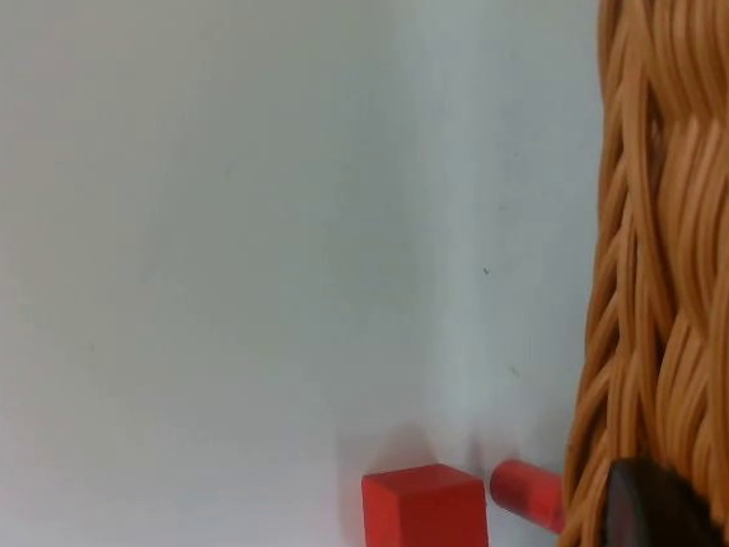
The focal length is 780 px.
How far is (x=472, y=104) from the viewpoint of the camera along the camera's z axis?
1.512ft

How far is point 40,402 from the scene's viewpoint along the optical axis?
0.37 meters

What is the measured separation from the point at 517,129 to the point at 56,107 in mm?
255

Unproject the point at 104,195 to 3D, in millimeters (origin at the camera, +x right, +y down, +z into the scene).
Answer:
(-125, -37, 382)

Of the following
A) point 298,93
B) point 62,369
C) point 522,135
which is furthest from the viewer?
point 522,135

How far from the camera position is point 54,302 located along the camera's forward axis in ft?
1.22

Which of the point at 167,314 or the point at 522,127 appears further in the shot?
the point at 522,127

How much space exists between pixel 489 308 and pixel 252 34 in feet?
0.66

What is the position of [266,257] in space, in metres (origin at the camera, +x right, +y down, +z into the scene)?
(-0.051, -0.008, 0.409)

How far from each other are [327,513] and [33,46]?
0.892ft

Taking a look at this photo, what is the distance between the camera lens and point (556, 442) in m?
0.47

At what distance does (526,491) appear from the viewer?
1.362 ft

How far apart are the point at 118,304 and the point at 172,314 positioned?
0.083 feet

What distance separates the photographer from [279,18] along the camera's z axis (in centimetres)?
42.1

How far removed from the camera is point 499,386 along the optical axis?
455 mm

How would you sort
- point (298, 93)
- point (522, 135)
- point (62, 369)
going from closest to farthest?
point (62, 369) < point (298, 93) < point (522, 135)

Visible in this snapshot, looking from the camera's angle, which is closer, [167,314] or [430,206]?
[167,314]

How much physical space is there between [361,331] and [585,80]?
21.7 centimetres

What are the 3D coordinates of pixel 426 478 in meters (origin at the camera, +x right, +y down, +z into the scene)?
(0.032, 0.107, 0.404)

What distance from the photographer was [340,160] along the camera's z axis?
0.43 m

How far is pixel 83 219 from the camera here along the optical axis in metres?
0.38

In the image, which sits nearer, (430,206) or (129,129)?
(129,129)

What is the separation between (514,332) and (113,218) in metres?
0.23
